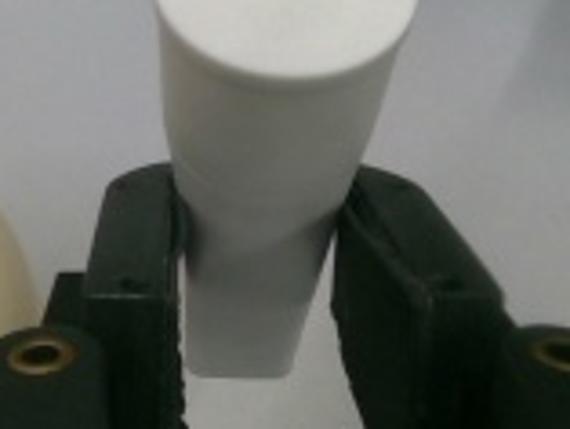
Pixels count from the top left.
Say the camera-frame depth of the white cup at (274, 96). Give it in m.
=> Its depth is about 0.071 m.
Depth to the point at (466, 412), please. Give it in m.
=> It's roughly 0.079 m from the lens.
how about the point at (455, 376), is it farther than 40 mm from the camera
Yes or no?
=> yes
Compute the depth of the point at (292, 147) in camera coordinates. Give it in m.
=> It's 0.078 m away.
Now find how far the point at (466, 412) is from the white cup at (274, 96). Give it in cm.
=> 3.5 cm
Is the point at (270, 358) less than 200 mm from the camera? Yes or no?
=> yes
